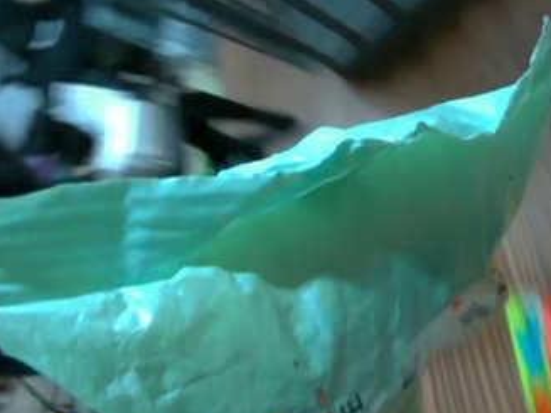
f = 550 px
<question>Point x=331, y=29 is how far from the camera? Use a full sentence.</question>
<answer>The distance between the camera and point x=331, y=29 comes out to 17.0in.</answer>
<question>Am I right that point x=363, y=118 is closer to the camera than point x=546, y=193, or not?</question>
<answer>no</answer>
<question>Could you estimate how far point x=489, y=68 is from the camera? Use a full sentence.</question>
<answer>Point x=489, y=68 sits 15.8in from the camera.</answer>
